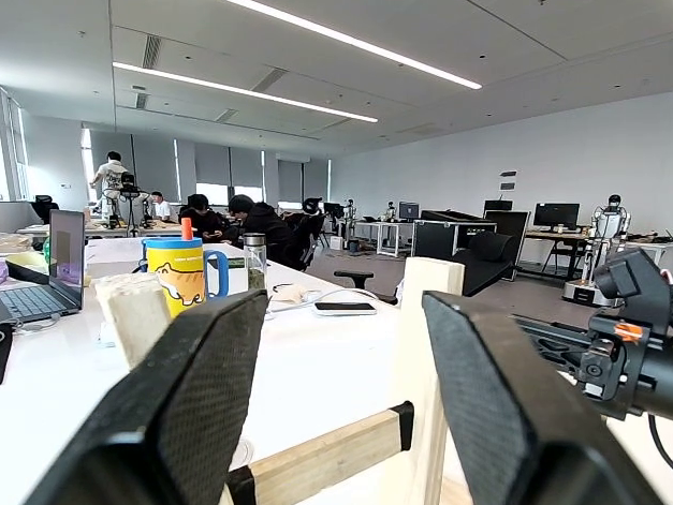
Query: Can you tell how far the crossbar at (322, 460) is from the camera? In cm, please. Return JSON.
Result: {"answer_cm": 15.9}
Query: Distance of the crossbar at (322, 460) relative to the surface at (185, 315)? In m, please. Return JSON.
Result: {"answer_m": 0.129}
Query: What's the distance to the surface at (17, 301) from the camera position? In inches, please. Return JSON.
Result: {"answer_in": 31.7}
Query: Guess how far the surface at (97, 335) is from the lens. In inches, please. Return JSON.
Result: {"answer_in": 25.6}
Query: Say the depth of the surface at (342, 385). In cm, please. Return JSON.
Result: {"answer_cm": 47.4}
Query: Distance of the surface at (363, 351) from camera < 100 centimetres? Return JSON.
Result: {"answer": true}
